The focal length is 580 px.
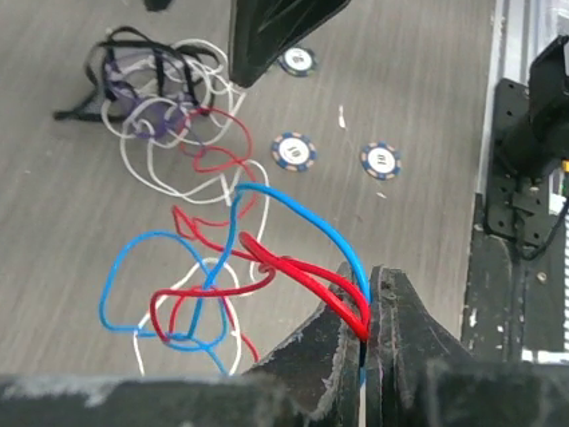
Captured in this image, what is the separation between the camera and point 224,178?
520 millimetres

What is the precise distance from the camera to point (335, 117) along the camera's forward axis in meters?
0.571

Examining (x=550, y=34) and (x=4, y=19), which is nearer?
(x=4, y=19)

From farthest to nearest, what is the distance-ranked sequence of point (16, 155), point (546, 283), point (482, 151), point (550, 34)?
point (550, 34) → point (482, 151) → point (546, 283) → point (16, 155)

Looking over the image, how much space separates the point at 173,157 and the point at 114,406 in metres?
0.494

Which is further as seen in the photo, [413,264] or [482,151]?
[482,151]

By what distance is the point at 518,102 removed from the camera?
2.032ft

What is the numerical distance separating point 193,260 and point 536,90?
1.100ft

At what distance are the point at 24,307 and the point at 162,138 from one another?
0.171 m

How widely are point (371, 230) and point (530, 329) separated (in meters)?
0.177

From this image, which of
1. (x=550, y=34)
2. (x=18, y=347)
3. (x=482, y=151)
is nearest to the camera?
(x=18, y=347)

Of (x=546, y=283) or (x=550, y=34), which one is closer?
(x=546, y=283)

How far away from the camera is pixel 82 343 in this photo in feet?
1.459

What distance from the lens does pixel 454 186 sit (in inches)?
22.31

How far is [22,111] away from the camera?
20.02 inches

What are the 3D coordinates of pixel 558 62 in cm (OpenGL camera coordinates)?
(23.9, 13.3, -47.1)

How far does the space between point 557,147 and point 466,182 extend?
0.343ft

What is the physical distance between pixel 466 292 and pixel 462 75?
0.847 ft

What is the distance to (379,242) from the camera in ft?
1.716

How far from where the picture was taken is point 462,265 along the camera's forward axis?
53.1 centimetres

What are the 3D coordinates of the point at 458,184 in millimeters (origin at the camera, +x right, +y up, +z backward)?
(177, 30, -569)

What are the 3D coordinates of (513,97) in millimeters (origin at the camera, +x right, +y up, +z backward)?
(259, 132, -621)

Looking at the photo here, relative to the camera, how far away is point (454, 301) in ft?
1.685
